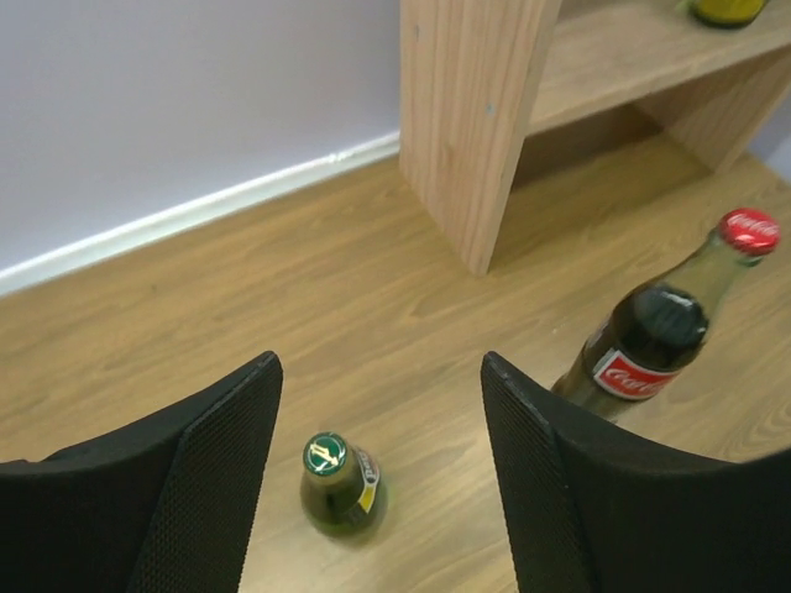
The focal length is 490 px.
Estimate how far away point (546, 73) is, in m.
0.416
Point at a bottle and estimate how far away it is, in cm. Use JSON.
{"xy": [655, 332], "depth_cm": 30.5}
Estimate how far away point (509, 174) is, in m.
0.428
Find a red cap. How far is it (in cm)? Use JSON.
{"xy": [748, 229], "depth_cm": 23.8}
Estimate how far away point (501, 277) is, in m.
0.564
